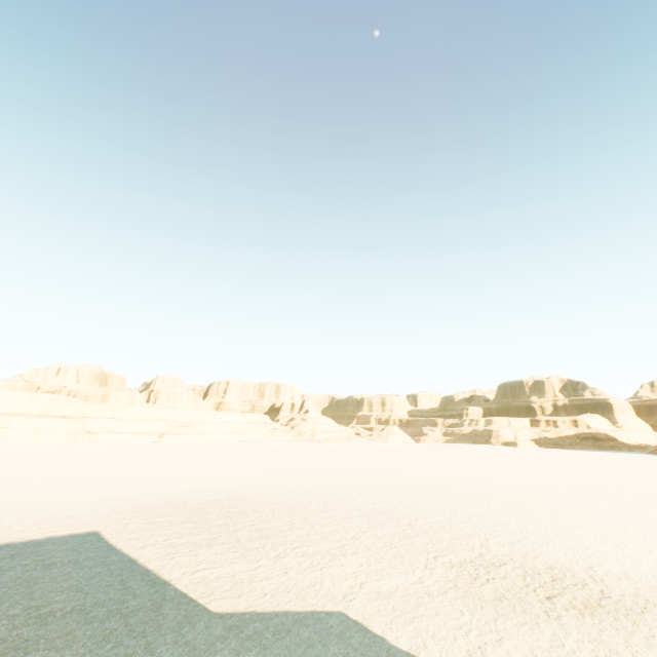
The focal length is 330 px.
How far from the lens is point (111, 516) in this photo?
642 inches

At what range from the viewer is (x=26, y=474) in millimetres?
28281

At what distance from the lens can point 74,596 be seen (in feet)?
28.8

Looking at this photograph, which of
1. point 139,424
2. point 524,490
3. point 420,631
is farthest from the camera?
point 139,424

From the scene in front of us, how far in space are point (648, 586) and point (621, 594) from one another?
1444 mm

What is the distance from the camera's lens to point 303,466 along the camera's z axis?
38594 mm

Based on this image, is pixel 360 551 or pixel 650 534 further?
pixel 650 534

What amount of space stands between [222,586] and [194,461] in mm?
35852

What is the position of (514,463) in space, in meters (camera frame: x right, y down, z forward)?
(27.31, 19.79, 48.16)

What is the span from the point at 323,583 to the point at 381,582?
1758mm

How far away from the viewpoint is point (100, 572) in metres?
10.3

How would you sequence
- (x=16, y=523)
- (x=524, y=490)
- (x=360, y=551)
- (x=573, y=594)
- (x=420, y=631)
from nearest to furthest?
(x=420, y=631) < (x=573, y=594) < (x=360, y=551) < (x=16, y=523) < (x=524, y=490)

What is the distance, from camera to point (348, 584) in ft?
32.2

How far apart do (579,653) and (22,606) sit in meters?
13.1

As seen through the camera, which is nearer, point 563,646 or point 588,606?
point 563,646

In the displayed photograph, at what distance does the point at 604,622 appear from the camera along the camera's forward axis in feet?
26.8

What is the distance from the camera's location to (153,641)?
7.08m

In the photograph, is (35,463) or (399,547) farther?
(35,463)

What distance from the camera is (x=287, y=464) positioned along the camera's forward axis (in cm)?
4031

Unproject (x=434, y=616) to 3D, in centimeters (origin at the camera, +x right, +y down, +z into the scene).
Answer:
(267, 724, 826)

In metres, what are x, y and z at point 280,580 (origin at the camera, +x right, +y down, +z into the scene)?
(-1.45, 7.67, 9.99)

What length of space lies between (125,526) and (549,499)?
26.1 m

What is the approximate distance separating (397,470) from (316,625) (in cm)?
3143
